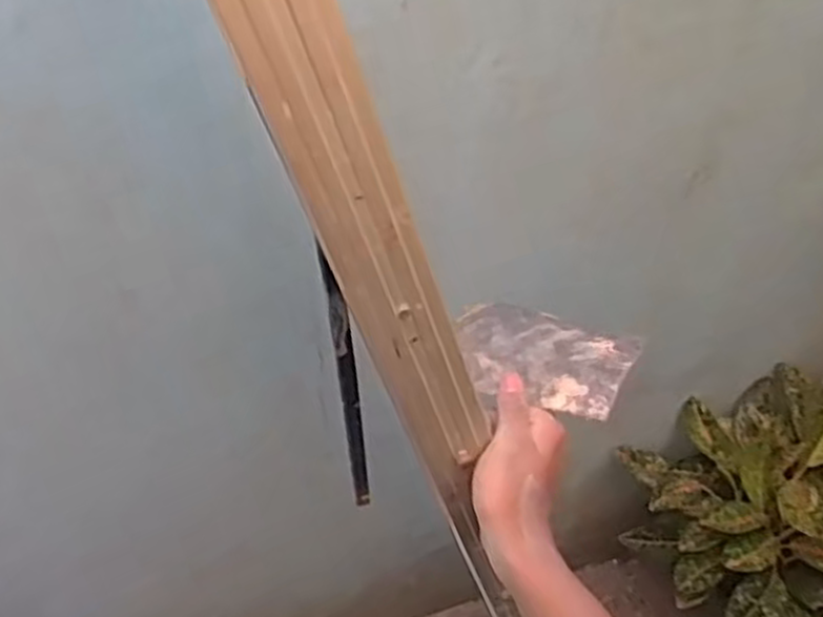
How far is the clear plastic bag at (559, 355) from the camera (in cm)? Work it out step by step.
Edges: (456, 335), (641, 350)
Actual size: about 14.5 cm
Size in pixels = sqrt((641 - 456)^2 + (350 - 335)^2) = 186 px
Focal length: about 830 px
Distance from the camera = focal length * actual size / size in pixels = 830 * 14.5 / 186 = 64.7 cm
